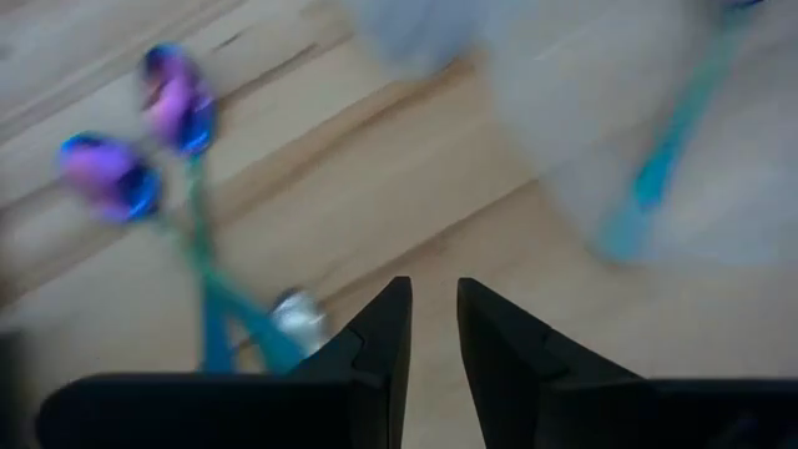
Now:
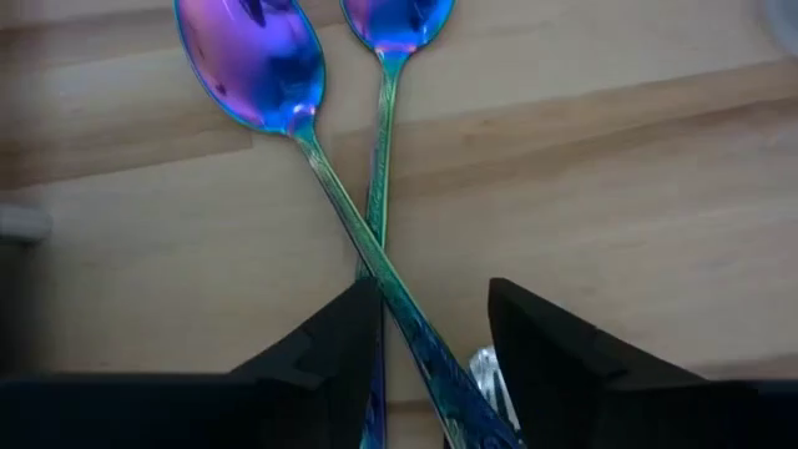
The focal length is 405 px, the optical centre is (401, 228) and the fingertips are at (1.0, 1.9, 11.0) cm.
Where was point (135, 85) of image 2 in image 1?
[59, 222]
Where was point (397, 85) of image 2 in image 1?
[201, 168]
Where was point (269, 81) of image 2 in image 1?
[123, 193]
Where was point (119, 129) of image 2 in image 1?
[55, 250]
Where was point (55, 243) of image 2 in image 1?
[31, 332]
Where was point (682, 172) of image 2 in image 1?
[354, 164]
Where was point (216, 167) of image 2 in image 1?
[110, 253]
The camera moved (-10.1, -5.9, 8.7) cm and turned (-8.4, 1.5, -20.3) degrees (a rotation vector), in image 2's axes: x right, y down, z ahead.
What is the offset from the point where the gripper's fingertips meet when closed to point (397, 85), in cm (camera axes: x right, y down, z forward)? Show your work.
In image 1: (201, 168)
Lens distortion: small
With the camera's turn undone = (201, 168) rotated by (8.4, -1.5, 20.3) degrees = (224, 33)
Parallax in x = 224 − 397 = -173 px
Pixels from centre = 224 − 401 = -177 px
Depth = (focal length × move right − pixels from centre × move ahead) ÷ parallax = (405 × (-10.1) − (-177) × 8.7) ÷ (-173) = (-4090.5 − (-1539.9)) ÷ (-173) = -2550.6 ÷ (-173) = 14.7 cm
Right of the camera = (x − centre x) × depth ÷ focal length = (397 − 401) × 14.7 ÷ 405 = -0.1 cm
Down from the camera = (y − centre y) × depth ÷ focal length = (85 − 228) × 14.7 ÷ 405 = -5.2 cm
From the fingertips = (right, down, depth) − fingertips = (-0.1, -5.2, 14.7) − (1.0, 1.9, 11.0) = (-1.1, -7.1, 3.7) cm
Would the fingertips close on that exact spot? no
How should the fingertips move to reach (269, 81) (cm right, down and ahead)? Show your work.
In image 1: (123, 193)
Lens distortion: small
With the camera's turn undone = (123, 193) rotated by (8.4, -1.5, 20.3) degrees = (137, 29)
Parallax in x = 137 − 269 = -132 px
Pixels from centre = 137 − 401 = -264 px
Depth = (focal length × move right − pixels from centre × move ahead) ÷ parallax = (405 × (-10.1) − (-264) × 8.7) ÷ (-132) = (-4090.5 − (-2296.8)) ÷ (-132) = -1793.7 ÷ (-132) = 13.6 cm
Right of the camera = (x − centre x) × depth ÷ focal length = (269 − 401) × 13.6 ÷ 405 = -4.4 cm
Down from the camera = (y − centre y) × depth ÷ focal length = (81 − 228) × 13.6 ÷ 405 = -4.9 cm
From the fingertips = (right, down, depth) − fingertips = (-4.4, -4.9, 13.6) − (1.0, 1.9, 11.0) = (-5.4, -6.8, 2.6) cm
Would the fingertips close on that exact spot? no
